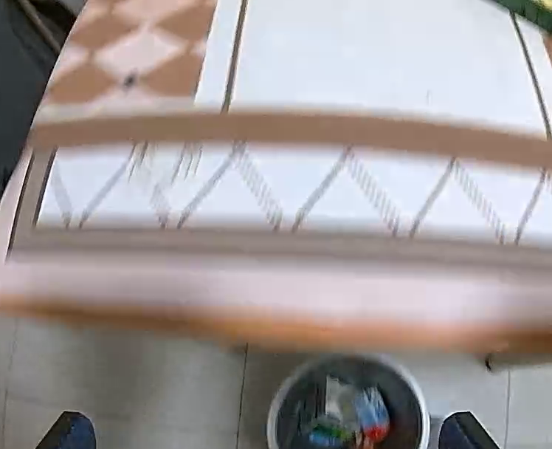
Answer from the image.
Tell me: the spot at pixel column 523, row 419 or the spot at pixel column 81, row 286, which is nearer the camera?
The spot at pixel column 81, row 286
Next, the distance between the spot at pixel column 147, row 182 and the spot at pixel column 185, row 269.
0.064 m
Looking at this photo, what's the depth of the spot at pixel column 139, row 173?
0.279 m
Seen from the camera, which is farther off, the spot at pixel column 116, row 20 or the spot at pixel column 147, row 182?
The spot at pixel column 116, row 20
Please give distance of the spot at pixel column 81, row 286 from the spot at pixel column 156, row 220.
0.060 m
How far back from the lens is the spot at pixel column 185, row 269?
0.251 m
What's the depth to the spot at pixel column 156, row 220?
0.264 m
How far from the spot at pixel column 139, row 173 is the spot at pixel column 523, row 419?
0.958 m
